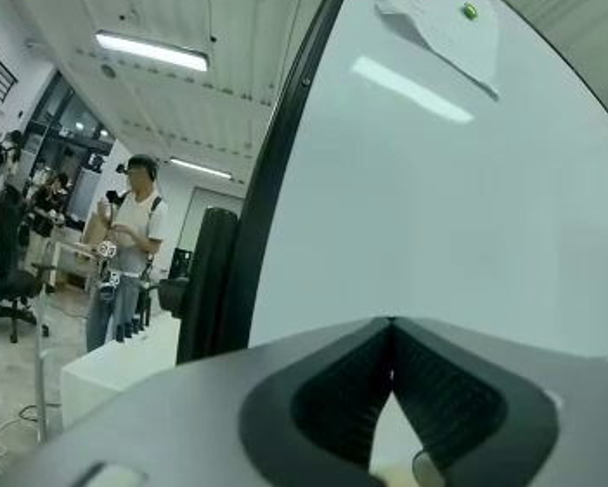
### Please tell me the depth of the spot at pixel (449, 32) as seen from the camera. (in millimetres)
218 millimetres

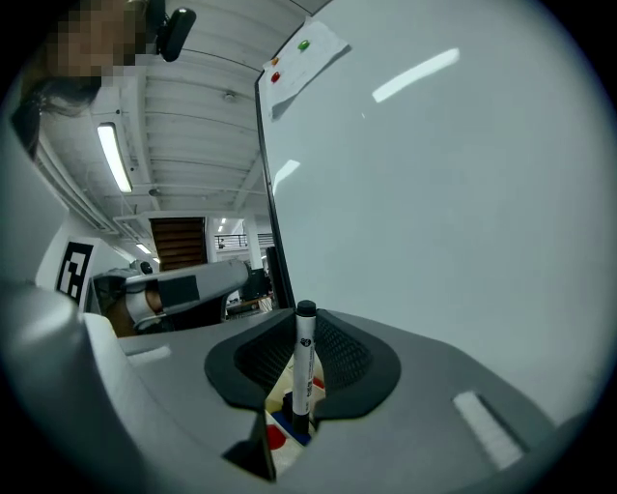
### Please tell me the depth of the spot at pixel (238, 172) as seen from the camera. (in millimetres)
2088 millimetres

